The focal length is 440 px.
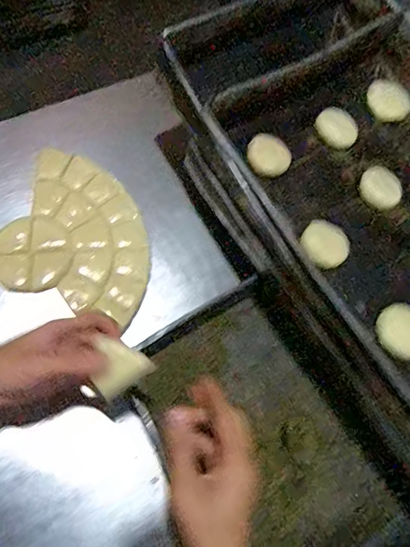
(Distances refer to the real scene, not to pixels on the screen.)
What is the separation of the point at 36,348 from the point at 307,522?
39.6 centimetres

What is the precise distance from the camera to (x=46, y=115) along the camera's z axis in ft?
2.152

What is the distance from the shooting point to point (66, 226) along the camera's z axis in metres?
0.613

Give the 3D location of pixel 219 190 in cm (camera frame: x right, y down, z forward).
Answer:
(2.0, -12.0, 63.3)

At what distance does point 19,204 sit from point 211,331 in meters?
0.320

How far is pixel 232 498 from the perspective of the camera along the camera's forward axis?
1.166 ft

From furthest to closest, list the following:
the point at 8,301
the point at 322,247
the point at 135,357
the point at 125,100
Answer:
1. the point at 125,100
2. the point at 8,301
3. the point at 322,247
4. the point at 135,357

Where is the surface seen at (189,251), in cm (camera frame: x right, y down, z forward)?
(-2.3, -3.3, 65.2)

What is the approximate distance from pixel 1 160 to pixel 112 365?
378 mm

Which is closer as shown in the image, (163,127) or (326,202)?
(326,202)

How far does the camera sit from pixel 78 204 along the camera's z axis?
24.56 inches

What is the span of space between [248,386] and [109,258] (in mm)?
259

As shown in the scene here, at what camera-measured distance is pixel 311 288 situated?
0.623 meters

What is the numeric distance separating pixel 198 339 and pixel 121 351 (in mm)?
203

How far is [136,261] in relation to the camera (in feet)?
2.032

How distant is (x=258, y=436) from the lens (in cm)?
59.0

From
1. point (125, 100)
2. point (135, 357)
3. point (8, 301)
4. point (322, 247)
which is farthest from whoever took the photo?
point (125, 100)

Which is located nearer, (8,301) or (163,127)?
(8,301)

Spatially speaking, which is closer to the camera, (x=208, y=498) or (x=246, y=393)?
(x=208, y=498)

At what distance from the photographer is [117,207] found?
2.068 ft

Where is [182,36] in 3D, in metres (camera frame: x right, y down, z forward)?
(-0.027, -0.287, 0.522)

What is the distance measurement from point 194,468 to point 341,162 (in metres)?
0.428

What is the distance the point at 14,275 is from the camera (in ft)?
1.914
